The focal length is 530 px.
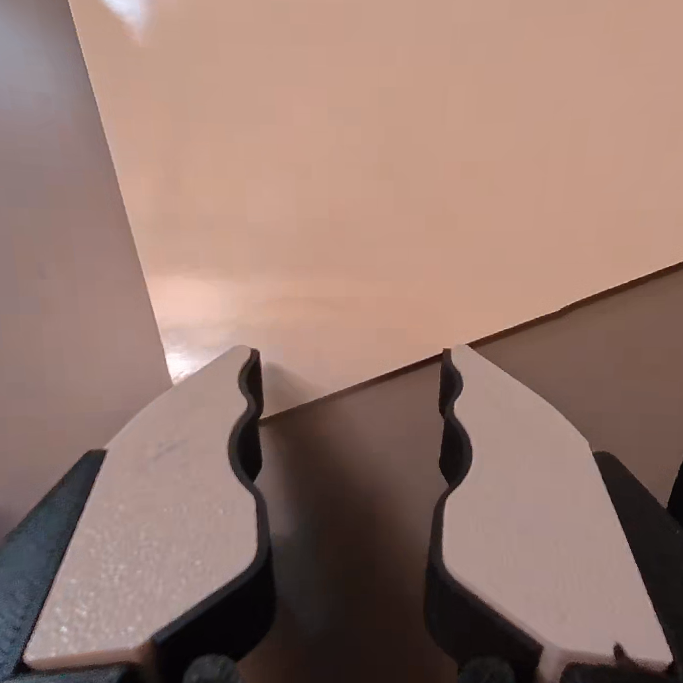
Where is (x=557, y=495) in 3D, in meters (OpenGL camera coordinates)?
(0.034, -0.025, -0.081)

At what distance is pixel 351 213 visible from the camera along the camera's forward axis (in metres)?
0.163

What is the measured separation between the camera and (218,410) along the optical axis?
10.2cm

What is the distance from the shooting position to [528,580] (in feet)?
0.220

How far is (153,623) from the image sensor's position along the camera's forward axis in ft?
0.204

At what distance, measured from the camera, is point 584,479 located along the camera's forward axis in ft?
0.276

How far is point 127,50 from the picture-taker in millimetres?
192

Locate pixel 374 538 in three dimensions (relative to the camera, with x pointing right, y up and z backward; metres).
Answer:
(0.009, -0.053, -0.136)

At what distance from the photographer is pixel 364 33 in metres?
0.180

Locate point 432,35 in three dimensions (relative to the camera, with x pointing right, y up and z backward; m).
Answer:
(0.029, 0.094, -0.176)

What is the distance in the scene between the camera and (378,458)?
0.142 meters

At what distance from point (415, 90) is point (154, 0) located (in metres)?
0.098

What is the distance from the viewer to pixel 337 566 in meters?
0.135
